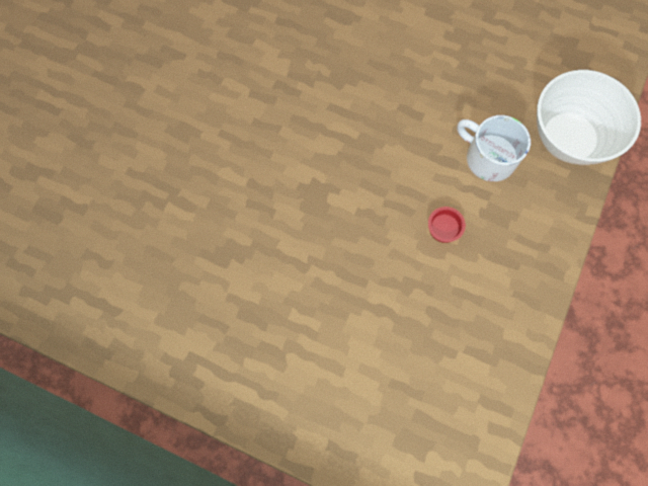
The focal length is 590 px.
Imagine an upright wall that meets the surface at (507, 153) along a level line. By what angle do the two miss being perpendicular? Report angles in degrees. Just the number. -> 0
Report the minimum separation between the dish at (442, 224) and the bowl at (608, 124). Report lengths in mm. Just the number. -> 150
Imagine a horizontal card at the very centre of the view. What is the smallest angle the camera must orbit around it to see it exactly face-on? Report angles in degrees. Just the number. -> 17
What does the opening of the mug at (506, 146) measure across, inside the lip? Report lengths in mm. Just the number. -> 69
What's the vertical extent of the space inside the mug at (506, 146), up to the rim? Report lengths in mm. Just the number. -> 54
